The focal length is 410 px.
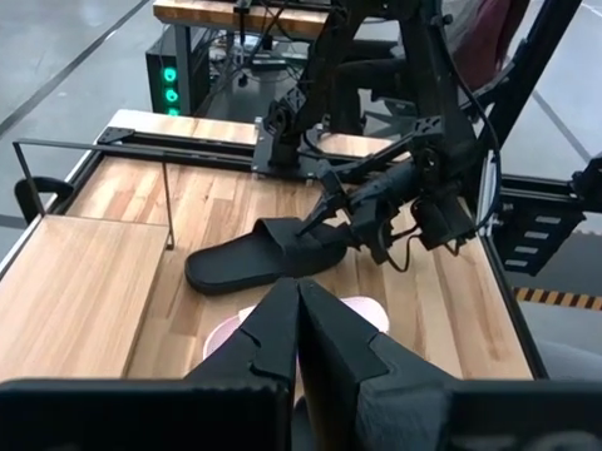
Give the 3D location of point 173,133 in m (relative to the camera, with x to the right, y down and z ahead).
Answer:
(-0.281, -0.203, 0.873)

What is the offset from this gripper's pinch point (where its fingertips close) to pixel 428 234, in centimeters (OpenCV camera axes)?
(17.7, -0.7, 47.9)

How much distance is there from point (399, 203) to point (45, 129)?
2.491m

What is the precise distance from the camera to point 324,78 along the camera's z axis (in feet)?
2.225

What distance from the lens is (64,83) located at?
278.7cm

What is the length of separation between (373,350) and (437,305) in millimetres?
613

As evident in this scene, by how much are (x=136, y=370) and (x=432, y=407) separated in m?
0.530

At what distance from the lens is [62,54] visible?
3.141m

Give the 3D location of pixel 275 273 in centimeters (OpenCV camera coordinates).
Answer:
(-4.0, 7.2, 60.9)

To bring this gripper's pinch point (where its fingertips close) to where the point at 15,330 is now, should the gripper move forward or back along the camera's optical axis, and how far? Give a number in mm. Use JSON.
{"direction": "forward", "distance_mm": 352}

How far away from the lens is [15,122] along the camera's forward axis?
2.373 meters

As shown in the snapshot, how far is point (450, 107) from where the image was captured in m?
0.549

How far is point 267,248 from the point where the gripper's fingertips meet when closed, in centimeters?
53.2

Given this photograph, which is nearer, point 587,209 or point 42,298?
point 42,298

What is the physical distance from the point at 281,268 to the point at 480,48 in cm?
176.8

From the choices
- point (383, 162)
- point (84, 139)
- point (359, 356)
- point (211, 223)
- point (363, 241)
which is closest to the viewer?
point (359, 356)

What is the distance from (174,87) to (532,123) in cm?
248.6

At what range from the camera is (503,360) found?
58.5 cm

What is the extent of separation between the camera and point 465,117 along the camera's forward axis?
556 mm

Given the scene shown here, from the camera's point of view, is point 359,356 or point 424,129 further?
point 424,129

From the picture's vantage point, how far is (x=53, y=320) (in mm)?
479

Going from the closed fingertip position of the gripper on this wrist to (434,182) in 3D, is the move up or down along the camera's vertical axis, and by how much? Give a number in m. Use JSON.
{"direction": "up", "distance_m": 0.079}

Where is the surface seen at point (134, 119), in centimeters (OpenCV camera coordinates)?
(-38.0, -24.2, 89.8)

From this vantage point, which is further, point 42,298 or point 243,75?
point 243,75

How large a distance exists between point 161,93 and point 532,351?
7.248ft

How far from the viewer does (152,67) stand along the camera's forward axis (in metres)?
2.170

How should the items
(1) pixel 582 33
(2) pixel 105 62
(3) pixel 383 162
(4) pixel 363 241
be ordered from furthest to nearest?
(1) pixel 582 33 > (2) pixel 105 62 > (3) pixel 383 162 > (4) pixel 363 241
